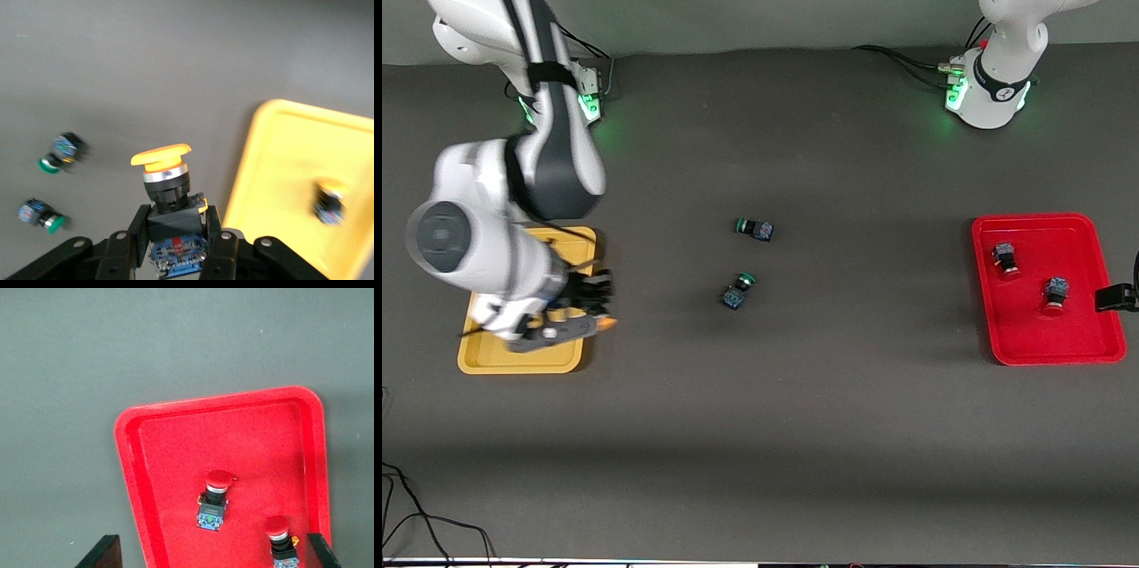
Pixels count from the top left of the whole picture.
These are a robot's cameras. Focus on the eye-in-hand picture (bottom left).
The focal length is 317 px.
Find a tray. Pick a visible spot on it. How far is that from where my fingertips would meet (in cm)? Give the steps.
Where the fingertips would meet: pixel (215, 554), depth ≈ 16.4 cm
Tray: pixel (142, 480), depth ≈ 43.5 cm
Ahead = object depth − fingertip depth = 43.5 − 16.4 = 27.1 cm
Right of the fingertips ≈ -11.6 cm
Down from the fingertips ≈ 0.0 cm
Distance = √(ahead² + right² + down²) = √(27.1² + (-11.6)² + 0.0²) = 29.5 cm
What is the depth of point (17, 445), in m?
0.437
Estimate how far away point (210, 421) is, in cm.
42.0
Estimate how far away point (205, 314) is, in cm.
38.5
